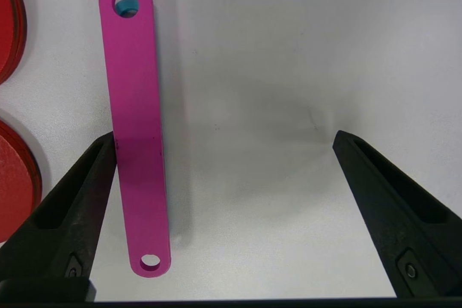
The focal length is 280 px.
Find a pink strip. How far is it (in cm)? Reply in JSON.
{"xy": [127, 33], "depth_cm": 9.8}
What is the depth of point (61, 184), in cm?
8.7
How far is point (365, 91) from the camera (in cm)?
12.1
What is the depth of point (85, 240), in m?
0.09
